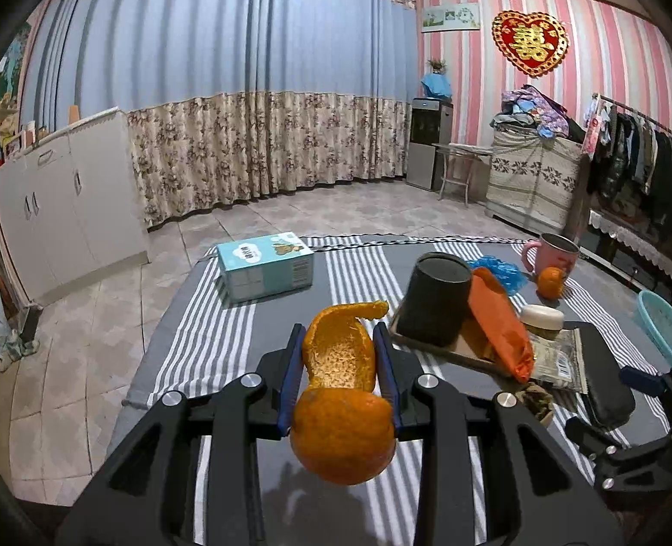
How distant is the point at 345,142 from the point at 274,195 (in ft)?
2.909

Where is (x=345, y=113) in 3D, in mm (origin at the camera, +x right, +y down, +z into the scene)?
(92, -1563, 2275)

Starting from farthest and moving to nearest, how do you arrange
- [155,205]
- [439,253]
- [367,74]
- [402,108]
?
[402,108], [367,74], [155,205], [439,253]

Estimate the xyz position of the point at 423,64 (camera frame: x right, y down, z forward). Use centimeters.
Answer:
(103.0, -243.5, 228.0)

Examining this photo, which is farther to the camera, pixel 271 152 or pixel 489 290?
pixel 271 152

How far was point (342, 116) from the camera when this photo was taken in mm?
2278

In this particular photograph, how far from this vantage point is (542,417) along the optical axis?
13.0 cm

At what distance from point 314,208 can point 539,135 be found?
1.939m

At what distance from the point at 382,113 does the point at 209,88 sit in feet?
5.815

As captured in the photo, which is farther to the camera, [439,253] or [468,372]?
[439,253]

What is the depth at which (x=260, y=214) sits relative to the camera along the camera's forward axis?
194.3 cm

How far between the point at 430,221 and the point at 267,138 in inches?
58.77

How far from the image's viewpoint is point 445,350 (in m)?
0.229

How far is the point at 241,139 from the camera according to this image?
1845mm

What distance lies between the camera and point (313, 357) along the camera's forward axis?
0.334 ft

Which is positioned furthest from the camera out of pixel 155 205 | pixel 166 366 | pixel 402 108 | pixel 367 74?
pixel 402 108

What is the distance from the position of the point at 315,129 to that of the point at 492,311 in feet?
7.989

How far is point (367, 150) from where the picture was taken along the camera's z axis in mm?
2601

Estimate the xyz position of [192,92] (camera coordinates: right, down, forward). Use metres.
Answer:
(-1.075, -1.336, 1.426)

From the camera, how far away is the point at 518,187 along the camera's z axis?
1.718m

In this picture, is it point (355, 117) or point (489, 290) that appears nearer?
point (489, 290)

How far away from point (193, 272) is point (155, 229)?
73.98 inches

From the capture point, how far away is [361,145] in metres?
2.550
